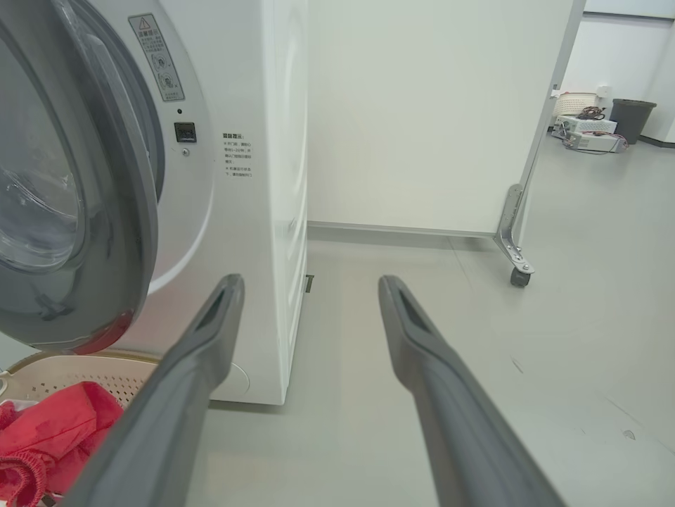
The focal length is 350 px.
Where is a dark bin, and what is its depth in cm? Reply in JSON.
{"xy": [632, 113], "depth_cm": 211.1}
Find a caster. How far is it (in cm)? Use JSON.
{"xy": [520, 279], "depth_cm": 84.0}
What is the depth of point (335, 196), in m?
0.953
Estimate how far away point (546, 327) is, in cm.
72.1
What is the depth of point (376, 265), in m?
0.928
